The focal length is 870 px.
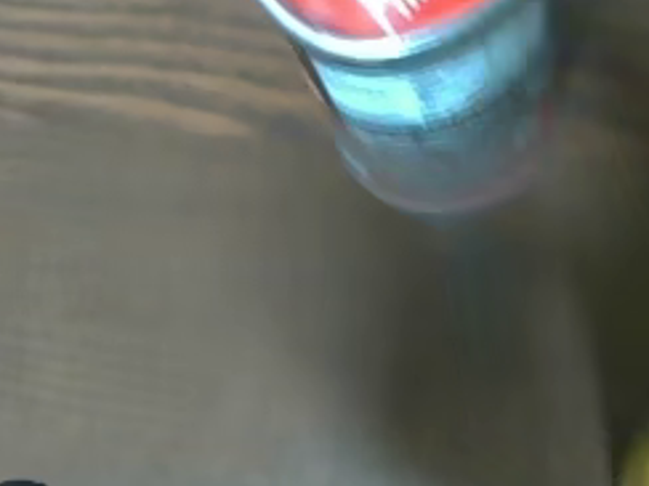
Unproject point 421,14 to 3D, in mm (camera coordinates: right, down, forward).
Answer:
(19, -44, 164)

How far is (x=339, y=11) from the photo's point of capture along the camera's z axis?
166mm

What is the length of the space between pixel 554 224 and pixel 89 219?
14.0cm

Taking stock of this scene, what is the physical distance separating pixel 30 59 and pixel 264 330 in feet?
0.410

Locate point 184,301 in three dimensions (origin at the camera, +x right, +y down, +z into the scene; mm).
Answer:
(-39, 17, 260)

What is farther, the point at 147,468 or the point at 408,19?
the point at 147,468

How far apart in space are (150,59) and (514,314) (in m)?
0.144

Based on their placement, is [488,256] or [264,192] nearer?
[488,256]

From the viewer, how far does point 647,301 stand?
9.04 inches

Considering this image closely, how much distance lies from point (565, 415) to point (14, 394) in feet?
0.513

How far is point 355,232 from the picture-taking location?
10.03 inches

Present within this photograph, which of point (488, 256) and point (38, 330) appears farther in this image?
point (38, 330)

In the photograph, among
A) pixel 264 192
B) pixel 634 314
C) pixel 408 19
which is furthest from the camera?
pixel 264 192

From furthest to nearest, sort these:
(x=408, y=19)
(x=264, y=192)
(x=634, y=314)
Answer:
(x=264, y=192) > (x=634, y=314) > (x=408, y=19)

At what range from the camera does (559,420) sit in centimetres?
22.6

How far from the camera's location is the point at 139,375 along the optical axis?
25.6 centimetres

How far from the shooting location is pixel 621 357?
227 millimetres

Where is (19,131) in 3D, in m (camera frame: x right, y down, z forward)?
(-0.095, -0.036, 0.290)

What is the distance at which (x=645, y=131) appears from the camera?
244 mm

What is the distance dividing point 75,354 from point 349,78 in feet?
0.437

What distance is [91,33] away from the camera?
0.296m

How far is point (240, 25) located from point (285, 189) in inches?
2.40

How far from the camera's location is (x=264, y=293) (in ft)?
0.838
